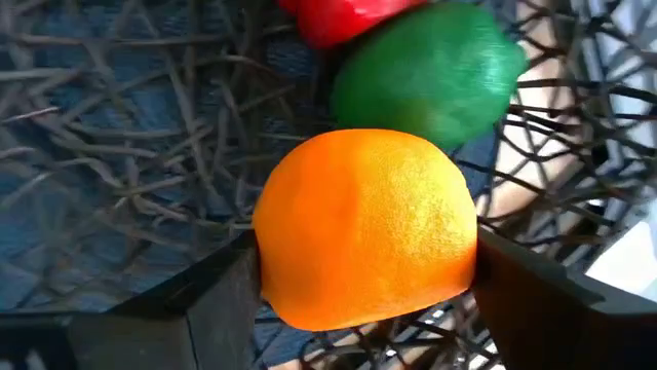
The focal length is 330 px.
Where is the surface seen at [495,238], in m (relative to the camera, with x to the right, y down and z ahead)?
(0.046, 0.016, 0.094)

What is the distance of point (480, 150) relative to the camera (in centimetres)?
22.6

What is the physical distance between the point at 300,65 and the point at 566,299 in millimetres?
158

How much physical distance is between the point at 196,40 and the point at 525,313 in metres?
0.172

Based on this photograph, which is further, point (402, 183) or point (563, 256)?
point (563, 256)

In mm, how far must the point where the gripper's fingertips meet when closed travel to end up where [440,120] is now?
73

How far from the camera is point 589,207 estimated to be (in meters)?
0.271

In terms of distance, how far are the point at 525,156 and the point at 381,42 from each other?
154 millimetres

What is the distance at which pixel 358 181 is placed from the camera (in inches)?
3.53

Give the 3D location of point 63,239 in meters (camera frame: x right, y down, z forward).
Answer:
(-0.140, 0.028, 0.168)

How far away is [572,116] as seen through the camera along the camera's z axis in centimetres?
24.1

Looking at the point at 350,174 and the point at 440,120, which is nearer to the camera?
the point at 350,174

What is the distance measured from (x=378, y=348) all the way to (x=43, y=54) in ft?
0.847

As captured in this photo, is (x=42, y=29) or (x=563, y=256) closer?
(x=42, y=29)

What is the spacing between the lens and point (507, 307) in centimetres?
8.0

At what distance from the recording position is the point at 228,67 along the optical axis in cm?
16.8

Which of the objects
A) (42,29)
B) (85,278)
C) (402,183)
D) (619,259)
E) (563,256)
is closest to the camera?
(402,183)

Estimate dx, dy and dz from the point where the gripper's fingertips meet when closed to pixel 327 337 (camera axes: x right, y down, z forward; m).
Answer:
(-0.016, 0.089, 0.123)

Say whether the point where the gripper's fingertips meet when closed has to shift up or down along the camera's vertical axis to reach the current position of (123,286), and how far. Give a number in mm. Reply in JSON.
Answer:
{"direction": "down", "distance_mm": 38}

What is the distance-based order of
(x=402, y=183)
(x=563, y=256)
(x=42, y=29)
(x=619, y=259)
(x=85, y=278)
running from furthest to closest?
(x=619, y=259) > (x=563, y=256) > (x=85, y=278) > (x=42, y=29) > (x=402, y=183)

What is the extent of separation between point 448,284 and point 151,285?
170 millimetres

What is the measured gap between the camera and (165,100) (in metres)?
0.166

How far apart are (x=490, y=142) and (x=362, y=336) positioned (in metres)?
0.163

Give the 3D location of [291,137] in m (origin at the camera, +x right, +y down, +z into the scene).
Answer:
(-0.025, -0.027, 0.188)

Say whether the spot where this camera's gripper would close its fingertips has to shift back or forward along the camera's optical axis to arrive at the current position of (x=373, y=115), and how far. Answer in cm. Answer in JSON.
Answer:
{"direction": "forward", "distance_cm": 4.8}

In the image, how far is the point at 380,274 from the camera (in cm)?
8.7

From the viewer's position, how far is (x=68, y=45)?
14.9 cm
